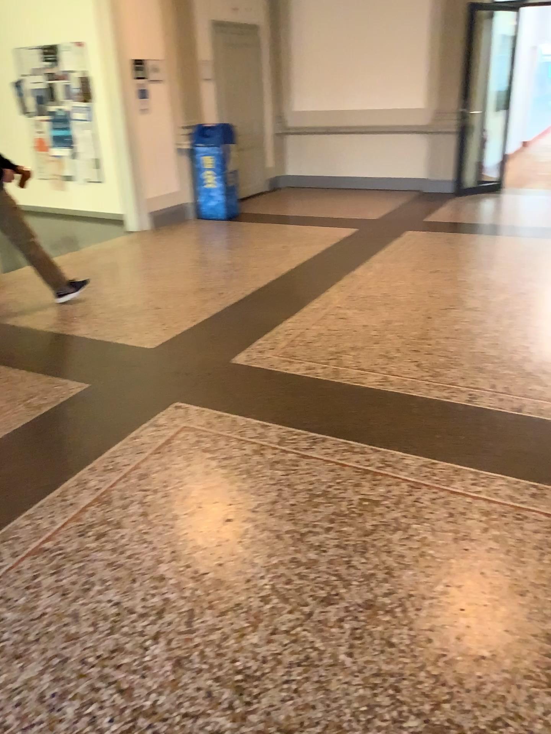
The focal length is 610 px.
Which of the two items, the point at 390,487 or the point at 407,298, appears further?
the point at 407,298

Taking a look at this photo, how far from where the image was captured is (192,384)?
10.8 ft

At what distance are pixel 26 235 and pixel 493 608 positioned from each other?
4.02 m

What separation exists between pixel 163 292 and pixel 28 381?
5.21ft

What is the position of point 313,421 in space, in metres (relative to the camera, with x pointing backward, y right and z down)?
(-2.88, 0.18, 0.30)

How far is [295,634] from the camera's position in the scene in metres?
1.77

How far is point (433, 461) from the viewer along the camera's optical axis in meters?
2.54

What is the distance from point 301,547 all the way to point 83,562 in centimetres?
74

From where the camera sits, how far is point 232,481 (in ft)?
8.09

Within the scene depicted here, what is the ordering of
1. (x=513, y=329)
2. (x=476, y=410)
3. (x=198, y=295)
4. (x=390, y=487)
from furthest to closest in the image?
(x=198, y=295)
(x=513, y=329)
(x=476, y=410)
(x=390, y=487)

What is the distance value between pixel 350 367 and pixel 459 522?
1358 mm

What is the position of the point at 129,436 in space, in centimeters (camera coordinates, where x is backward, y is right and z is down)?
(-282, -67, 35)

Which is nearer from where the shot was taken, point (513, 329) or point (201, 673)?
point (201, 673)

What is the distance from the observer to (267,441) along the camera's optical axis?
2.73 meters

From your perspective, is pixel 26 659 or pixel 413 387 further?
pixel 413 387

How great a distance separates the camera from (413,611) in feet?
5.99

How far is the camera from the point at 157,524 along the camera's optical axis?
2236mm

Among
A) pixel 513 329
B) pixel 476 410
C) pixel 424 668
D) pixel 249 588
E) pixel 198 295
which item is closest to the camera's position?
pixel 424 668

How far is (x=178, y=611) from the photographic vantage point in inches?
73.5

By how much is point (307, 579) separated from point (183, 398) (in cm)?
140

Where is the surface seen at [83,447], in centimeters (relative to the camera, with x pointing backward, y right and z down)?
(-275, -86, 40)

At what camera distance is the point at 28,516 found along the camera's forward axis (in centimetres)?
230

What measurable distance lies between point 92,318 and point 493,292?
9.66ft
